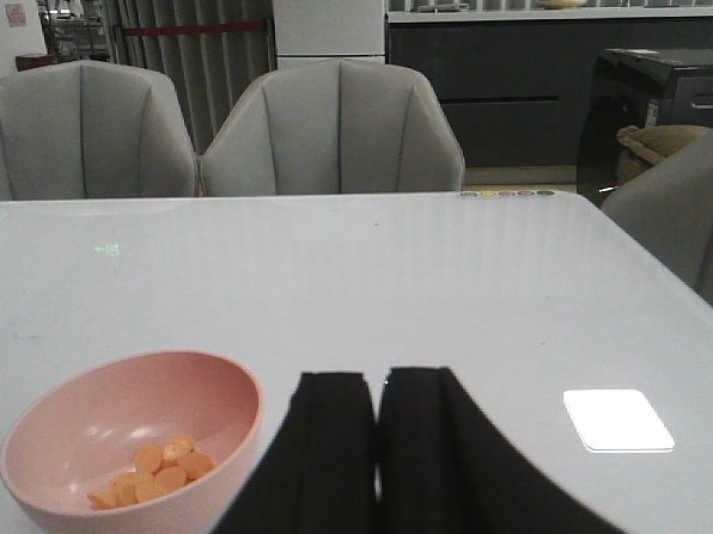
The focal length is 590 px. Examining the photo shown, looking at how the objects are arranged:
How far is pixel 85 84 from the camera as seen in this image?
3.751 ft

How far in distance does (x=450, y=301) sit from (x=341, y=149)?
65.0 cm

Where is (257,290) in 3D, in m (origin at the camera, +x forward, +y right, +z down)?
(0.595, -0.099, 0.024)

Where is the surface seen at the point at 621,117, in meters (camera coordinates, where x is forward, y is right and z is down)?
(1.819, 0.820, -0.463)

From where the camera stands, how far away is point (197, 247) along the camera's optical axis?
2.300ft

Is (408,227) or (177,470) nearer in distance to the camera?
(177,470)

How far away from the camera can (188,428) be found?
1.253 feet

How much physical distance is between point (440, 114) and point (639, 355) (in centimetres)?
68.5

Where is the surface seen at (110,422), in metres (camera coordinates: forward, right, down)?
(0.368, -0.151, 0.095)

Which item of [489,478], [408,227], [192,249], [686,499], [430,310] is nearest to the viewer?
[489,478]

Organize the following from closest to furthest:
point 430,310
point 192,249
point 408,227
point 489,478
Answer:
point 489,478 < point 430,310 < point 192,249 < point 408,227

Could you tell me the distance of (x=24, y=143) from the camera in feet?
3.68

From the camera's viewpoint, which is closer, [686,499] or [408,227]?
[686,499]

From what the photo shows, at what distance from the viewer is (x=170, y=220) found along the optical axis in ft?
2.59

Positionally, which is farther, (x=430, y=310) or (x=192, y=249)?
(x=192, y=249)

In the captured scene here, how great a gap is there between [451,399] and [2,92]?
4.138 feet

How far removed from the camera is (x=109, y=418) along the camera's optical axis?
368 mm

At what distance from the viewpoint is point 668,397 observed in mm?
424

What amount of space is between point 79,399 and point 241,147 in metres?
0.79

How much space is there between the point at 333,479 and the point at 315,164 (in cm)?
109.2

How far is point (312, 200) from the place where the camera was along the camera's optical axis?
852 millimetres

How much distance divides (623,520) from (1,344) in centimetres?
49.4

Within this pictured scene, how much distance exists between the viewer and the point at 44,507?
0.895 ft
